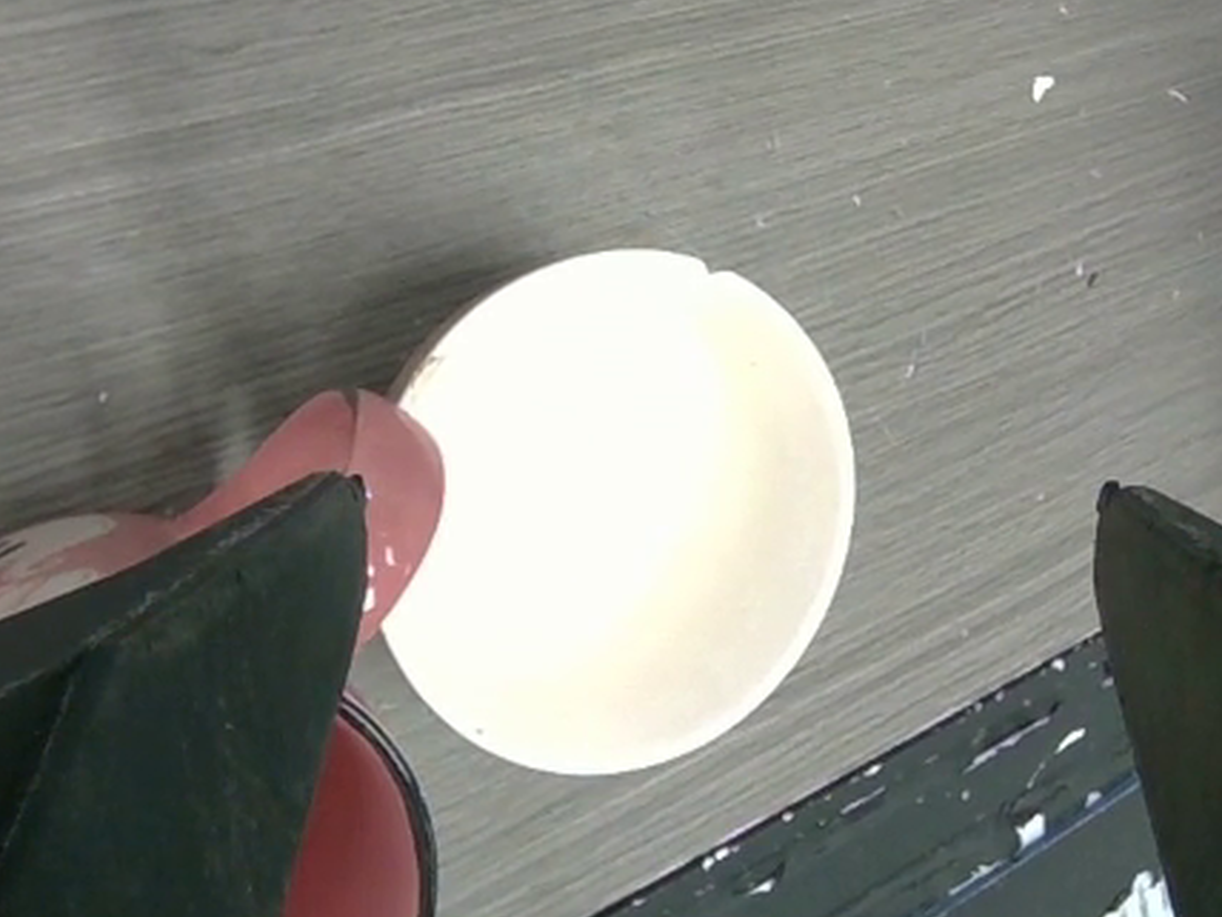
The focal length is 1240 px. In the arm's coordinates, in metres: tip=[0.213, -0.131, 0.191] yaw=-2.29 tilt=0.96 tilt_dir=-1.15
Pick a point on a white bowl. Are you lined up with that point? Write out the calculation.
White bowl: pixel (626, 398)
Spot straight below the gripper: (436, 420)
Error right in the image ≈ 0.063 m
Error up in the image ≈ -0.001 m
Image right, in the arm's axes = (cos(yaw), sin(yaw)) = (cos(-2.29), sin(-2.29)) = (-0.659, -0.752)
Image up, in the arm's axes = (-sin(yaw), cos(yaw)) = (0.752, -0.659)
Move = error right × image right + error up × image up = 0.063 × (-0.659, -0.752) + (-0.001) × (0.752, -0.659) = (-0.042, -0.047) m
Goal = tip + move = (0.213, -0.131) + (-0.042, -0.047) = (0.171, -0.178) m
Length of the move = √((-0.042)² + (-0.047)²) = 0.063 m
Lined up (within 0.02 m)? 0.063 ≥ 0.02, so no
